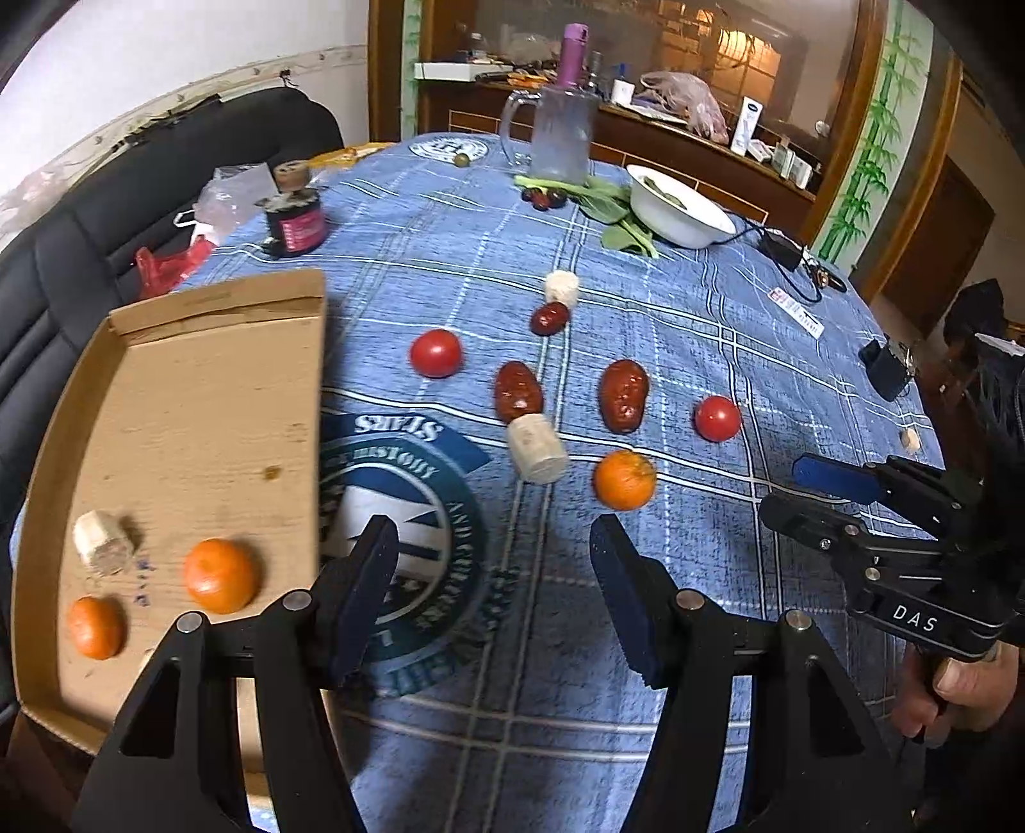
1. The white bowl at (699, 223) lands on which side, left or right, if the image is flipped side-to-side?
Left
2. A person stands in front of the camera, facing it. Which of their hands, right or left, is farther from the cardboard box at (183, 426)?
Left
